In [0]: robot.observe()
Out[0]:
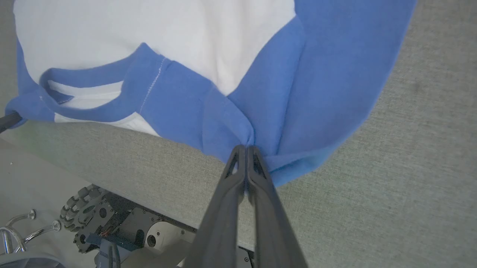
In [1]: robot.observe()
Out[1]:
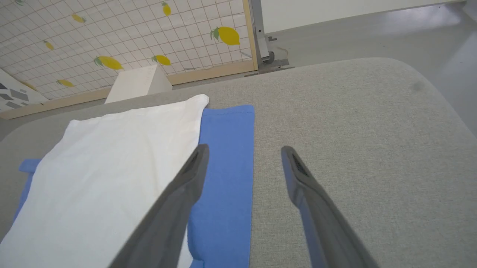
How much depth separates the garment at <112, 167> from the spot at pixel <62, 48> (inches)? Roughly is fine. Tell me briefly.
Around 19 inches, I think.

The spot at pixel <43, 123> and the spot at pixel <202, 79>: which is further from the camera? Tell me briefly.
Looks like the spot at pixel <202, 79>.

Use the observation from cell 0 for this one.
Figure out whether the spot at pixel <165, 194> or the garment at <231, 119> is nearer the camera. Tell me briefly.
Going with the garment at <231, 119>.

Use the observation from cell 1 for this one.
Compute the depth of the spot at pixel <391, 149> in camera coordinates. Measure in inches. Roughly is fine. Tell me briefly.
Around 10 inches.

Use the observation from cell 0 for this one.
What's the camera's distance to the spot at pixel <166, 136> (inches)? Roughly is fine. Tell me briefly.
Approximately 6 inches.

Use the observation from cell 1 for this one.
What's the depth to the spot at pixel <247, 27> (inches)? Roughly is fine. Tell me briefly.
30 inches or so.

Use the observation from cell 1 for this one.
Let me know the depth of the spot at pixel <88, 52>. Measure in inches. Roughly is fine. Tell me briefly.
I'd estimate 32 inches.

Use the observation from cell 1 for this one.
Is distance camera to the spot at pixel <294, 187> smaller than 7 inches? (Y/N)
Y

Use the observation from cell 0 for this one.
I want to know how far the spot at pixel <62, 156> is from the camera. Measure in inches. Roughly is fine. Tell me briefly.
It's about 9 inches away.

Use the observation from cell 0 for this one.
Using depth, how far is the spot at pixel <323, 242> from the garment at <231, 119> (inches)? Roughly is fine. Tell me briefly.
Roughly 4 inches.

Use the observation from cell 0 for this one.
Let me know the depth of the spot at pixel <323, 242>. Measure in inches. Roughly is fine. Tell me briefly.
Roughly 5 inches from the viewpoint.

